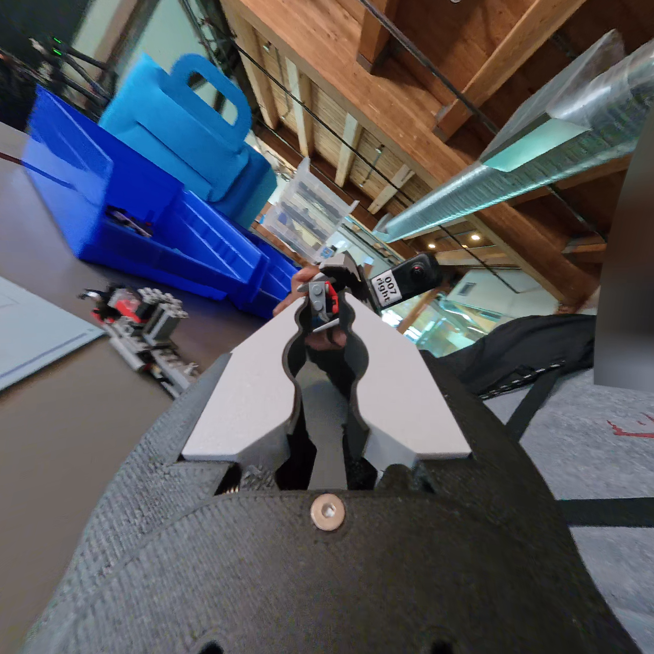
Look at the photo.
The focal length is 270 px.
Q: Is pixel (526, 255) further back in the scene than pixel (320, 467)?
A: Yes
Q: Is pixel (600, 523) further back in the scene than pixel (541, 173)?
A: No
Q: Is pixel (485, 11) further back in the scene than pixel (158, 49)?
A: No
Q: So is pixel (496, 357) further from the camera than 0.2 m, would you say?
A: Yes
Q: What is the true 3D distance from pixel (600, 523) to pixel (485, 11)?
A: Approximately 3.63 m.
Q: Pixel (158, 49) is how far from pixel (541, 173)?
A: Straight line: 5.55 m.
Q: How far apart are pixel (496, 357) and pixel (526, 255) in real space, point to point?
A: ~4.37 m
